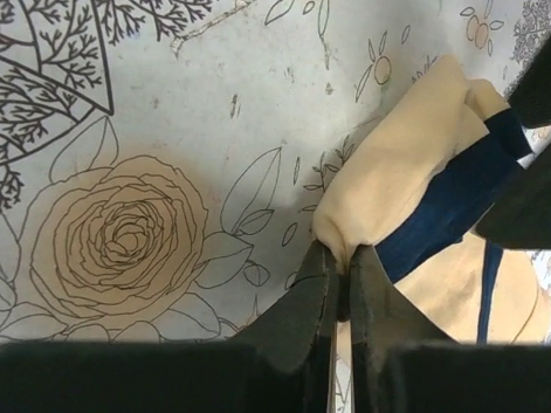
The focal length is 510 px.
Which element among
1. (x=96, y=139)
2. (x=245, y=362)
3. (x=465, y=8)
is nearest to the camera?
(x=245, y=362)

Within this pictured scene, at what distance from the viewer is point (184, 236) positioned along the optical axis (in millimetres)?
124

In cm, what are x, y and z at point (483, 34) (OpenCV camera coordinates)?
(7.9, -6.5, 18.1)

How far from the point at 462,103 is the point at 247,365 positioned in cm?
13.6

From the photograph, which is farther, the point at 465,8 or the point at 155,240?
the point at 465,8

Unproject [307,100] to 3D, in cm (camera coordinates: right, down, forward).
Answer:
(0.9, -2.9, 13.5)

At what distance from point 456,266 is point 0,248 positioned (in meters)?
0.139

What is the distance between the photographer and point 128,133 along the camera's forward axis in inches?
4.22

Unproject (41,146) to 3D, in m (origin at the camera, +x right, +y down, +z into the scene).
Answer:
(-0.042, -0.011, 0.098)

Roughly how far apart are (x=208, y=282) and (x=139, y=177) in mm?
35

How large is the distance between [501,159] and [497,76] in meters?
0.068

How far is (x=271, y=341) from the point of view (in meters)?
0.077

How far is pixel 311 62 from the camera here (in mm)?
132

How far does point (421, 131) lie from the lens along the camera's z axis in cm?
14.6

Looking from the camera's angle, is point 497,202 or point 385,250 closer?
point 497,202

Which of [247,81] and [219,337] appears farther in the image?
[219,337]

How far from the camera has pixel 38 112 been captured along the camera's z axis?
0.096 m

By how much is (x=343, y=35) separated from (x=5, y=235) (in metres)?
0.093

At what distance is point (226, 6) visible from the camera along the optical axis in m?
0.112

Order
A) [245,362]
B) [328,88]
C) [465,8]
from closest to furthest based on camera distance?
[245,362], [328,88], [465,8]

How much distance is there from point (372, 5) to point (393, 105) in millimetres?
34

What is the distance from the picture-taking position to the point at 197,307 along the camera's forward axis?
0.133 metres

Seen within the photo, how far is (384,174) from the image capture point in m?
0.141
